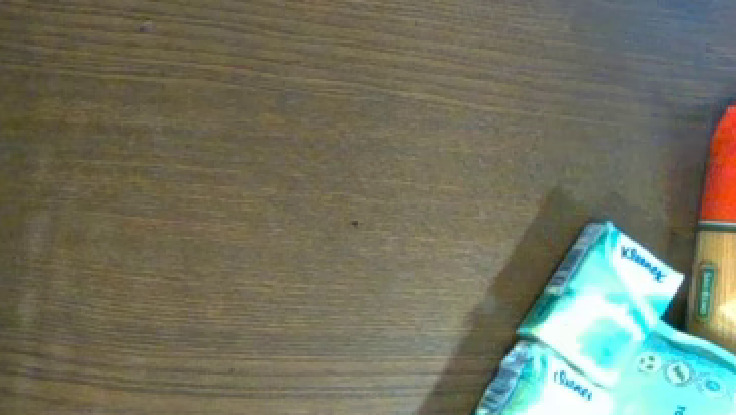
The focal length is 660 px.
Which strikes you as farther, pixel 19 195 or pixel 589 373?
pixel 589 373

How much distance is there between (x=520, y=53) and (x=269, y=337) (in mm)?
218

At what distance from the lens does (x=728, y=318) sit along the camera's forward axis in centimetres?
39.6

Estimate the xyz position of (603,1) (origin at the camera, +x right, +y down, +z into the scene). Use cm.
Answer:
(13.9, -12.3, 41.7)

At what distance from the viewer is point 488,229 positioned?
385 mm

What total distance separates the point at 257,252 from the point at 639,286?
20.6 cm

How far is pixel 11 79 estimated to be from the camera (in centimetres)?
31.4

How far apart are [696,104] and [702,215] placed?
7.0cm

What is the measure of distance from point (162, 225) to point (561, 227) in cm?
22.8

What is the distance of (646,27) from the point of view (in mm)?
425

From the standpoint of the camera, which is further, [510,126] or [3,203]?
[510,126]

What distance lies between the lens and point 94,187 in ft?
1.06

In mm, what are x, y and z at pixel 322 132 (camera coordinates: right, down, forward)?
(-26, -41, 360)

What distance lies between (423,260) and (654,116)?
17.2cm

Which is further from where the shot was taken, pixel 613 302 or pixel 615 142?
pixel 615 142

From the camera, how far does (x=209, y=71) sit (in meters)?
0.34

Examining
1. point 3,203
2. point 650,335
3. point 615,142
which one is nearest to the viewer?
point 3,203

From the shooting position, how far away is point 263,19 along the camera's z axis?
1.163ft

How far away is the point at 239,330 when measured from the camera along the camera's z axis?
33.9 cm

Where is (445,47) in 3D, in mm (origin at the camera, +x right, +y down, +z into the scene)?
(43, -90, 385)

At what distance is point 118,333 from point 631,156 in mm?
314

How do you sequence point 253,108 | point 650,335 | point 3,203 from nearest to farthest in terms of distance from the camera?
point 3,203 < point 253,108 < point 650,335

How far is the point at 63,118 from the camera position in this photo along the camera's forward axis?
32.0cm
